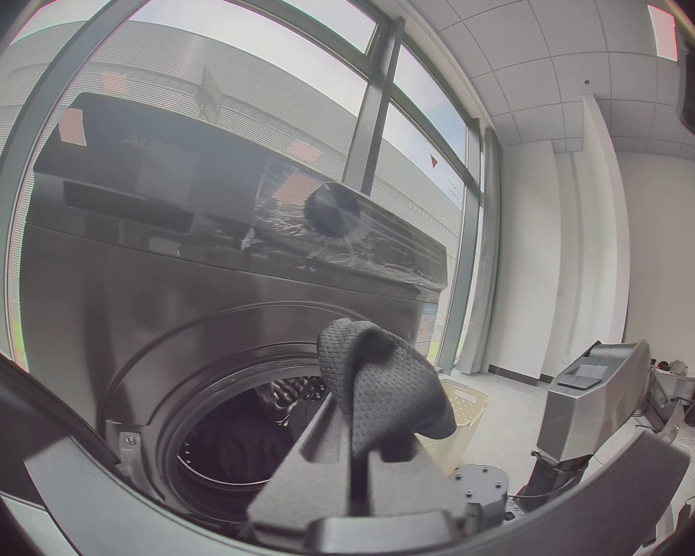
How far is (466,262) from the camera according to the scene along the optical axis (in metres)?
1.874

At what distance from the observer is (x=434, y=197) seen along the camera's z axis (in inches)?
61.18

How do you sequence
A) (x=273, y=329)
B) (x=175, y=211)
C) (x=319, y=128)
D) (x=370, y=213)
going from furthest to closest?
(x=319, y=128), (x=370, y=213), (x=273, y=329), (x=175, y=211)

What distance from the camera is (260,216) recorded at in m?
0.171

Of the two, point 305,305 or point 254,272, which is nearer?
point 254,272

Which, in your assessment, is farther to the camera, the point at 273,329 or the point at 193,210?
the point at 273,329

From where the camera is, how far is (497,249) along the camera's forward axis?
1.887 metres

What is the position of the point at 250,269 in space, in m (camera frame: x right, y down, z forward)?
(-0.087, -0.008, 0.177)

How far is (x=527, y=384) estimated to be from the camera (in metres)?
1.618

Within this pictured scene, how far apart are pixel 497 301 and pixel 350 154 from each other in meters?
2.101

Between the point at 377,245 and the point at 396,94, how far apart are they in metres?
1.485

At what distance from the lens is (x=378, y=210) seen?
27.6cm

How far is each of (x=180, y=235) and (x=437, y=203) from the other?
1810 mm

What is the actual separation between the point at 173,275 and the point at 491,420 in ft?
5.595

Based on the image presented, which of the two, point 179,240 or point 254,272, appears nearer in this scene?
point 179,240

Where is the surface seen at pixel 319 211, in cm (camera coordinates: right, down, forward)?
(-2.9, -6.9, 20.9)

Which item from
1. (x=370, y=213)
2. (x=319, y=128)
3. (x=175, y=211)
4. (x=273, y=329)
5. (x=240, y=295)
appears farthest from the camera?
(x=319, y=128)

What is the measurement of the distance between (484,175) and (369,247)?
8.343 feet

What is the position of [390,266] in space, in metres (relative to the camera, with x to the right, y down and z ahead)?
(0.058, -0.016, 0.281)

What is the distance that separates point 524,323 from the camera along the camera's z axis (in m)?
1.731

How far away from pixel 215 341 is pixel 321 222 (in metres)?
0.157

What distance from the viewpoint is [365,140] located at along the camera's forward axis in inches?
37.29

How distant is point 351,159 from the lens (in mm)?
992
